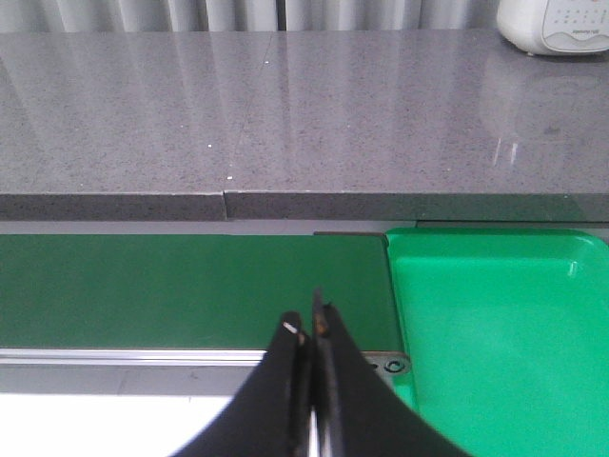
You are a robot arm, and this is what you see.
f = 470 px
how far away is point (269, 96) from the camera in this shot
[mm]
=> About 739 millimetres.
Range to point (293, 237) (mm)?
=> About 494 millimetres.
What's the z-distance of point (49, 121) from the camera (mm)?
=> About 680 millimetres.
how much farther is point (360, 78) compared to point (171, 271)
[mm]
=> About 335 millimetres.
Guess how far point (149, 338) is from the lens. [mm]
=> About 399 millimetres.
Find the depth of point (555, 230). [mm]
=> About 552 millimetres.
